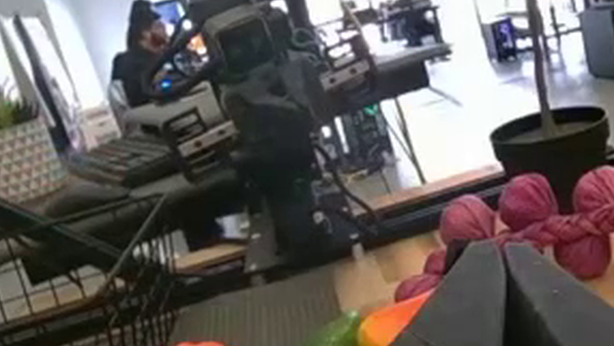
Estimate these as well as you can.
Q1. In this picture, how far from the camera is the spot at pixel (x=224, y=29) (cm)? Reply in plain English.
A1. I'd say 59.0 centimeters.

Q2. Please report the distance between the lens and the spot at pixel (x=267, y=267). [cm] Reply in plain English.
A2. It's about 74.3 centimeters away.

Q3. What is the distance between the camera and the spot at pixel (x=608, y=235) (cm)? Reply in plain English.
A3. It's roughly 52.8 centimeters from the lens.

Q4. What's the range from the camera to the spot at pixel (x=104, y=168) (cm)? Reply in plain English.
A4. Its depth is about 120.6 centimeters.

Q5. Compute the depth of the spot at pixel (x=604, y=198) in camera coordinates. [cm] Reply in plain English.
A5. 52.2 centimeters from the camera.

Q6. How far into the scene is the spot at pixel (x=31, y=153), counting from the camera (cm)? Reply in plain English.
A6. Estimated at 128.3 centimeters.

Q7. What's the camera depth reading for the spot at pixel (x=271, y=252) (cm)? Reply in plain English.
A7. Roughly 77.1 centimeters.

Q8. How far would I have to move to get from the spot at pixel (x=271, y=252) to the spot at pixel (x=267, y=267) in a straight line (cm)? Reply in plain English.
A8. 3.0 centimeters or so.

